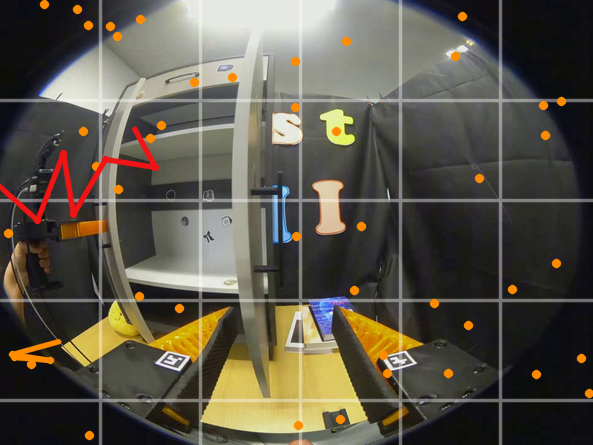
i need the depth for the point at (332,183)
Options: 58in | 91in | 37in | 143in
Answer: 37in
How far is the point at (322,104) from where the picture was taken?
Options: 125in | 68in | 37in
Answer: 37in
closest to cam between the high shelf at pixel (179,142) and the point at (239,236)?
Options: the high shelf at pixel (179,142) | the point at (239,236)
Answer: the point at (239,236)
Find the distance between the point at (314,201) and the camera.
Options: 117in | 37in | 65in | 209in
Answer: 37in
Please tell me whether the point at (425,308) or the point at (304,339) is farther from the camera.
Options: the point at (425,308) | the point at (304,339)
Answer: the point at (425,308)
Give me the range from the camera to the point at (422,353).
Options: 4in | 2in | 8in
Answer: 2in
